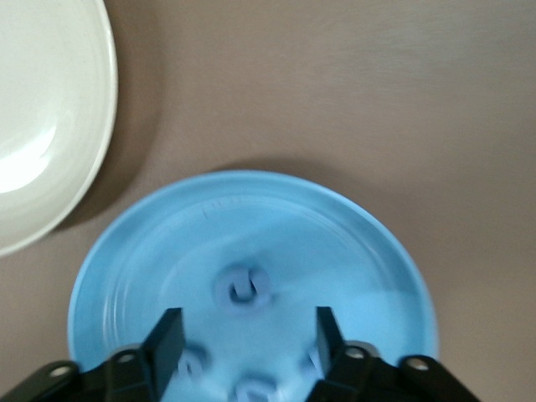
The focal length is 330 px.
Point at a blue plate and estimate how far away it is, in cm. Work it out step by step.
Pixel: (246, 250)
Endpoints: (74, 286), (425, 286)
Size in pixels = 425 - 74 = 351 px
Physical size ≈ 18.7 cm
Depth = focal length × physical size / size in pixels = 330 × 18.7 / 351 = 17.6 cm
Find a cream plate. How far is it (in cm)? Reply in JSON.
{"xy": [59, 66], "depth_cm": 16.8}
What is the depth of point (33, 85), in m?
0.171
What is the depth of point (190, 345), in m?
0.202
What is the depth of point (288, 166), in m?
0.183
